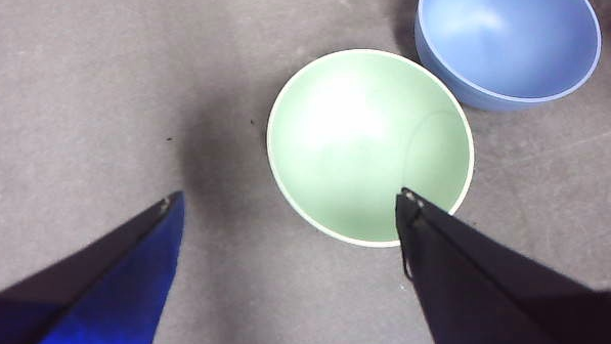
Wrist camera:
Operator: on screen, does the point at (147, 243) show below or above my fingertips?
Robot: below
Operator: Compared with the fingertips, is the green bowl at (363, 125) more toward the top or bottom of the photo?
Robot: top
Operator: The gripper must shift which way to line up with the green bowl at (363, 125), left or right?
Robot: right
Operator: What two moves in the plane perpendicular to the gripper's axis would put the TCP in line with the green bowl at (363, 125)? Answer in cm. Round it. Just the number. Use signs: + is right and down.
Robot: 6, 8
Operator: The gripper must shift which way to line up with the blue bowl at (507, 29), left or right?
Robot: right
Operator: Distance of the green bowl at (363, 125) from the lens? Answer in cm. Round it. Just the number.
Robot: 41
